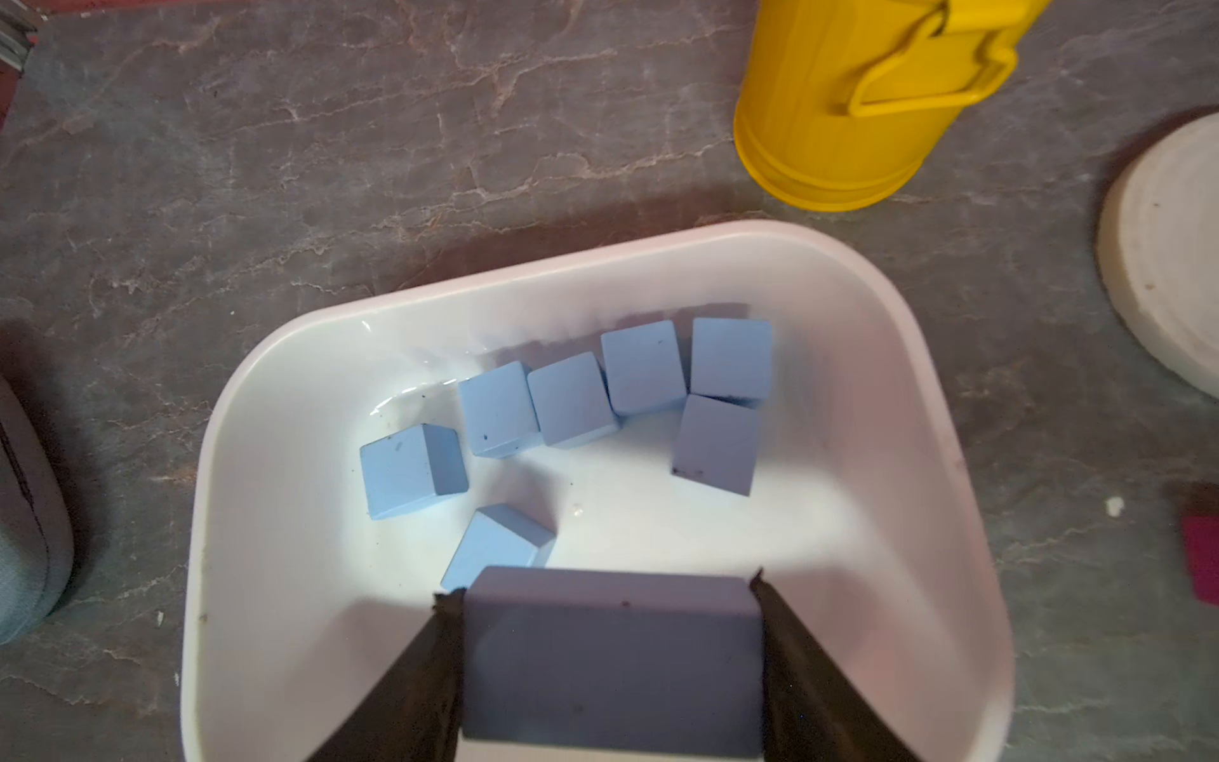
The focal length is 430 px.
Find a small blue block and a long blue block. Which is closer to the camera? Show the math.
Small blue block: pixel (412, 467), depth ≈ 17.5 cm
Long blue block: pixel (607, 660), depth ≈ 8.2 cm
Depths: 8.2 < 17.5
Closer: long blue block
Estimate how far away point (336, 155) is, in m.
0.257
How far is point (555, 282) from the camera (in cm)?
15.0
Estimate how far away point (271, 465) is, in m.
0.172
